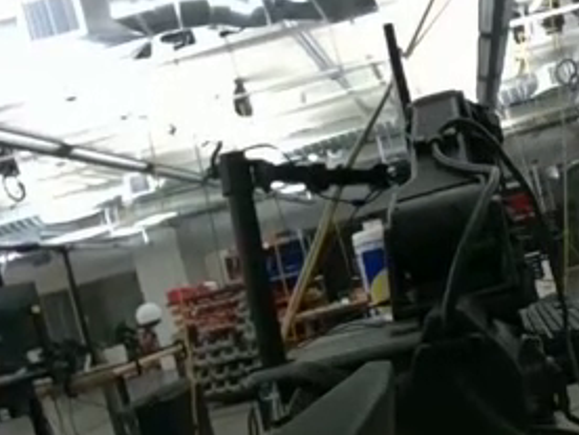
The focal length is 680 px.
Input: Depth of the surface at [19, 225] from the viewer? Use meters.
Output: around 5.30 m
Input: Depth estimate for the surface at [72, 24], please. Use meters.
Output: around 3.97 m
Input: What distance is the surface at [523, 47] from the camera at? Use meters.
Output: around 4.94 m
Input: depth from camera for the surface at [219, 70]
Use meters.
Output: around 5.14 m
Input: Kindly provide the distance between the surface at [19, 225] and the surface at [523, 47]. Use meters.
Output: around 3.85 m
